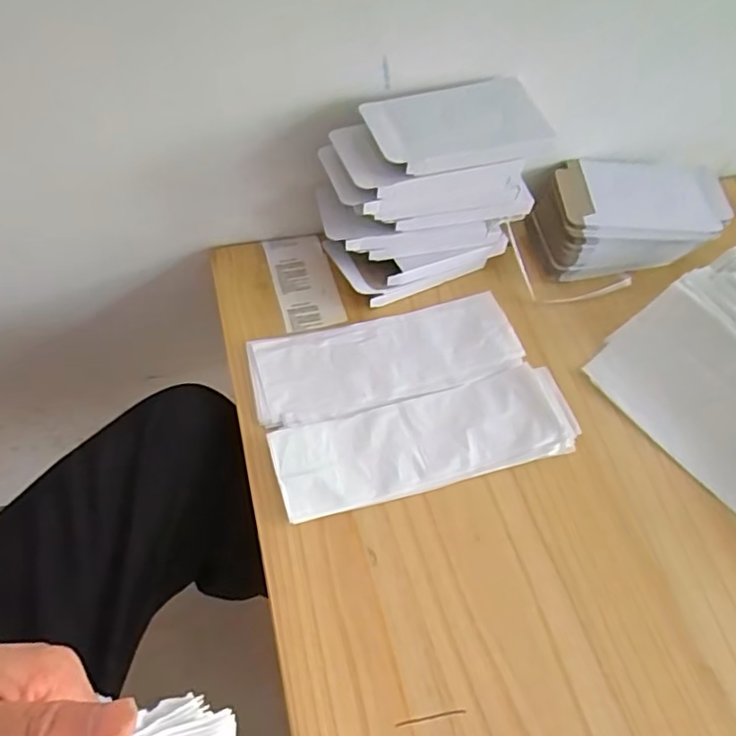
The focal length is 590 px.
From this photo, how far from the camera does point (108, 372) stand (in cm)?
70.9

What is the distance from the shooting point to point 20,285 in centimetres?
59.0

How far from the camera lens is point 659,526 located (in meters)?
0.480

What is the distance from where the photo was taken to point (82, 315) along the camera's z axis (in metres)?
0.635

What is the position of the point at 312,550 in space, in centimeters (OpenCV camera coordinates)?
(-4.2, 13.9, 44.7)

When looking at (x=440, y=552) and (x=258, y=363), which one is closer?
(x=440, y=552)

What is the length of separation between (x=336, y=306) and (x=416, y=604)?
28.0 centimetres

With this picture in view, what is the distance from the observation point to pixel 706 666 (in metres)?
0.424

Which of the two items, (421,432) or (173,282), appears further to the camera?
(173,282)

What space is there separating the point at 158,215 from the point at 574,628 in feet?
1.644

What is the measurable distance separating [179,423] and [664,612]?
41.8 centimetres

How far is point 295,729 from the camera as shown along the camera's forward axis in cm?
38.8

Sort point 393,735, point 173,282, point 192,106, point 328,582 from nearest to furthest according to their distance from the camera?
point 393,735
point 328,582
point 192,106
point 173,282

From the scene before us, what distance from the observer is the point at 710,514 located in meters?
0.489

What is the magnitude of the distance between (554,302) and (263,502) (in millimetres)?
346

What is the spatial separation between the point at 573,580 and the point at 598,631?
38mm

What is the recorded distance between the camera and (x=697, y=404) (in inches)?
20.36

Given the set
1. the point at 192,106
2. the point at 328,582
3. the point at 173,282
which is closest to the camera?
the point at 328,582

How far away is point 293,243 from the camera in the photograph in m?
0.611

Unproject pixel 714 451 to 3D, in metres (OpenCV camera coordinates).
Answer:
(0.300, 0.072, 0.506)

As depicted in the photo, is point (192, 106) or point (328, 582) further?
point (192, 106)

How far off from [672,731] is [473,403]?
272 millimetres

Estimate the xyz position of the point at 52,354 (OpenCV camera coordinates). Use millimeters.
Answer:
(-359, -16, 665)
